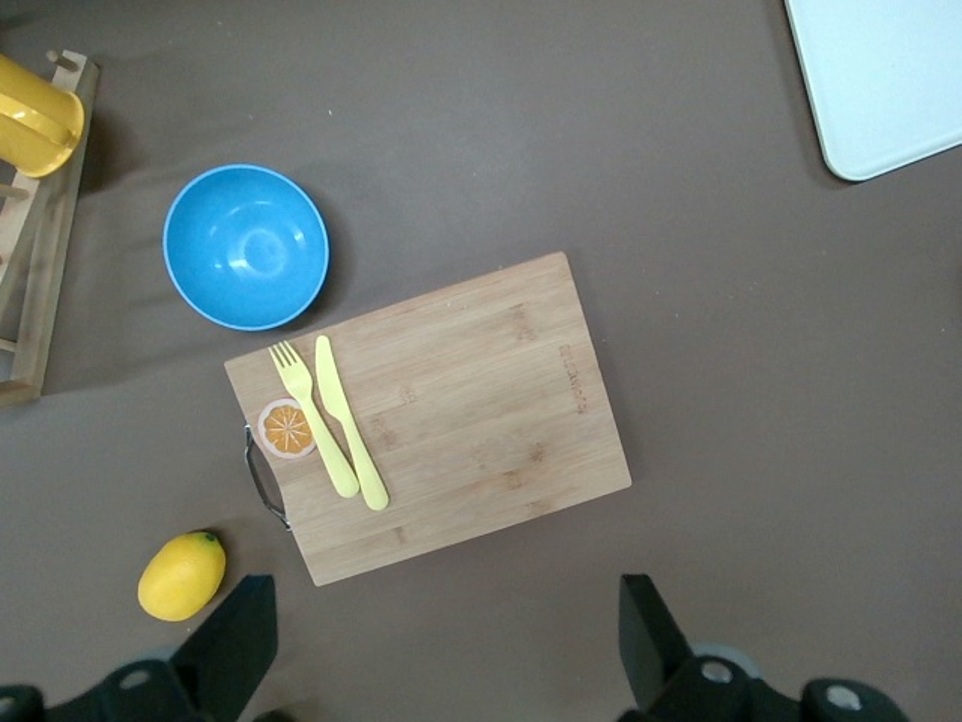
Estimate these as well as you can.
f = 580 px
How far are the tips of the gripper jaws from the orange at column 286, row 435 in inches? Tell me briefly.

It's 16.4 inches.

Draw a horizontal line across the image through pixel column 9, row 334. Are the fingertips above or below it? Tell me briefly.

The fingertips appear below pixel column 9, row 334 in the image.

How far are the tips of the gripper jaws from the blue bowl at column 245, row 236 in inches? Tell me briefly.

It's 17.3 inches.

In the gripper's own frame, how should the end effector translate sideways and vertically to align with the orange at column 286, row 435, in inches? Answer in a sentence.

It's 6.9 inches left and 1.3 inches down in the gripper's frame.

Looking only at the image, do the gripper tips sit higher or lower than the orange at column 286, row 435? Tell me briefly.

The gripper tips are lower in the image.

